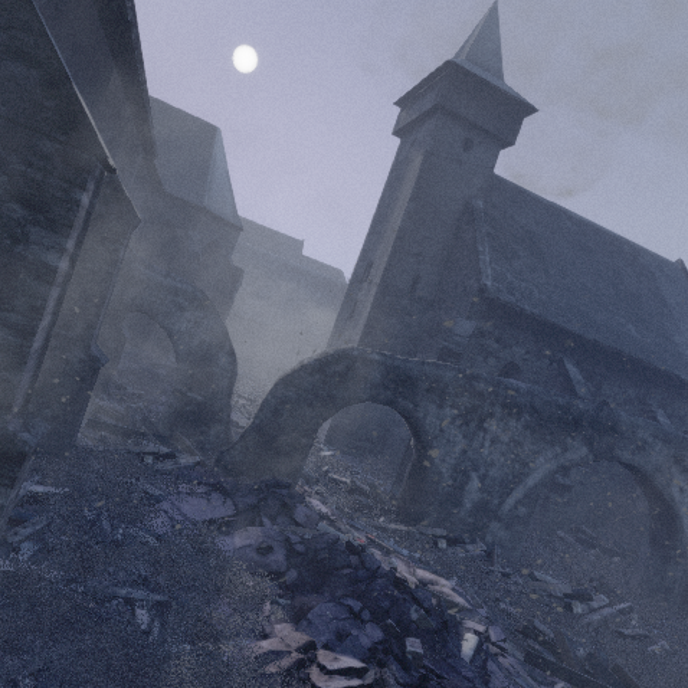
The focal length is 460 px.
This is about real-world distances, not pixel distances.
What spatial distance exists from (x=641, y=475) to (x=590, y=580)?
311 centimetres

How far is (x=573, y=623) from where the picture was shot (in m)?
10.4

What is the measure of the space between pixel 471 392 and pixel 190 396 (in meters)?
6.97

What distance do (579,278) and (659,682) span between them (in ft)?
45.4

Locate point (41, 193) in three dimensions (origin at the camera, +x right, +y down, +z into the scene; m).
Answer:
(-2.80, -1.39, 3.88)

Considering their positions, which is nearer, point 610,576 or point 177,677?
point 177,677

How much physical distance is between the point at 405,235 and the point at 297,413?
960cm

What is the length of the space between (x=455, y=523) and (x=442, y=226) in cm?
1091

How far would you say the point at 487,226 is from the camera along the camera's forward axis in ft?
59.8

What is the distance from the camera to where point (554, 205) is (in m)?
21.8

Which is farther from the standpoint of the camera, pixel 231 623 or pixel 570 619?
pixel 570 619

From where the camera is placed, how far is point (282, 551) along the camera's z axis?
801 cm

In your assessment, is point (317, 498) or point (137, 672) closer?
point (137, 672)

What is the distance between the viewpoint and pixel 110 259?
7926mm

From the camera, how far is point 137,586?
627 cm

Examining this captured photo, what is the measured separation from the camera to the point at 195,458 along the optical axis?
10395 millimetres

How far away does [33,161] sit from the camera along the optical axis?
12.5 feet

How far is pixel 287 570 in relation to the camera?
25.3ft

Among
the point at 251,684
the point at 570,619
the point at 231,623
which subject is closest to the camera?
the point at 251,684

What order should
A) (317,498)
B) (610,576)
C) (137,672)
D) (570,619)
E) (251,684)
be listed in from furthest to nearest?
1. (610,576)
2. (317,498)
3. (570,619)
4. (251,684)
5. (137,672)

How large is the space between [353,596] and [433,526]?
5.19 meters

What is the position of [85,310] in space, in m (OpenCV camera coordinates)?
(-4.71, -0.63, 7.94)

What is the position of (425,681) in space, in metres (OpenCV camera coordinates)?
(0.92, 3.98, 6.05)
